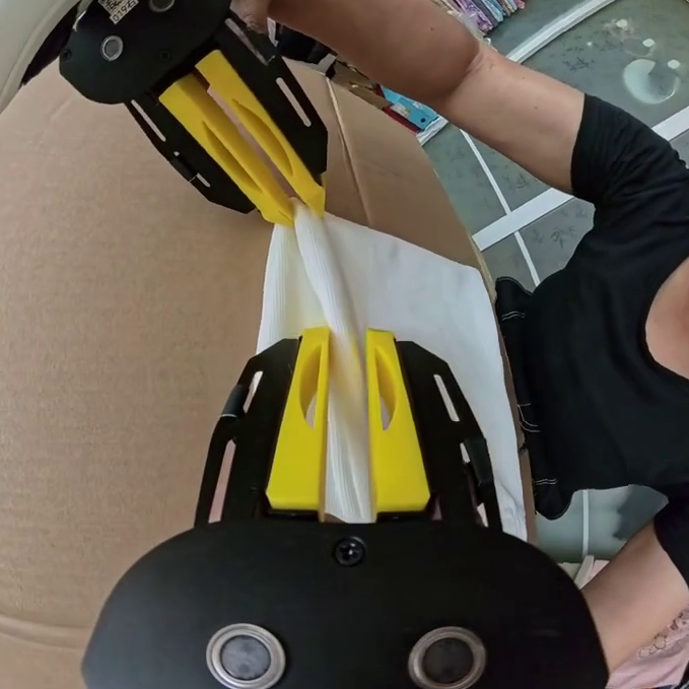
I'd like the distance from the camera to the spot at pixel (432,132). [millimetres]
2210 mm
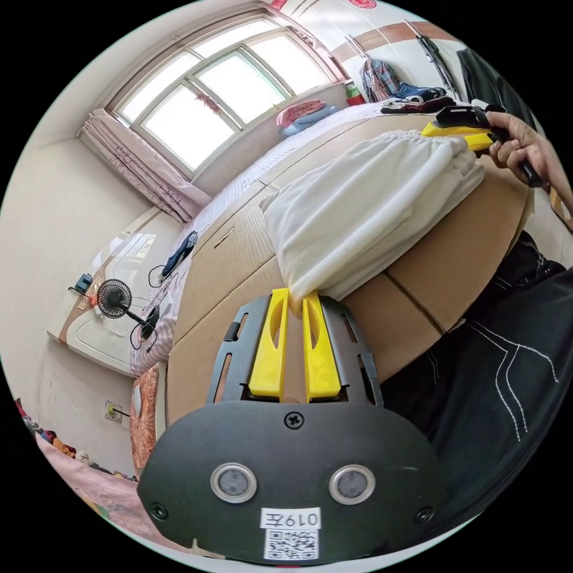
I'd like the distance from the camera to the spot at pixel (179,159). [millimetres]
2436 mm
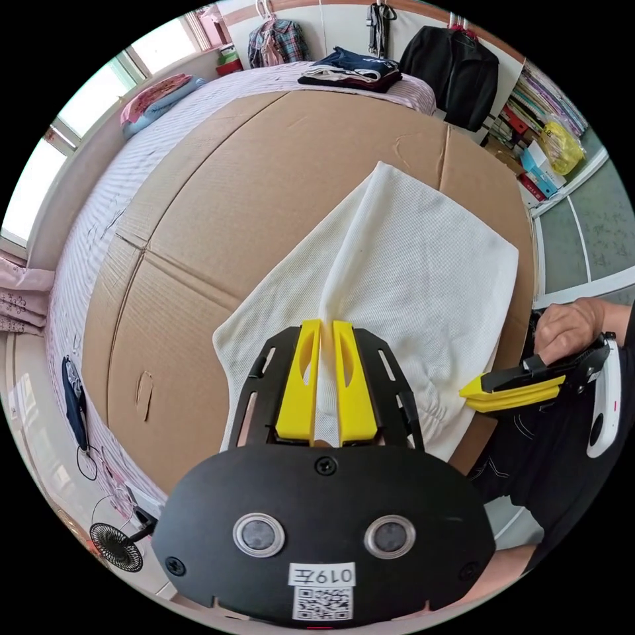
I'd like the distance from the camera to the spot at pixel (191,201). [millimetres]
367 mm
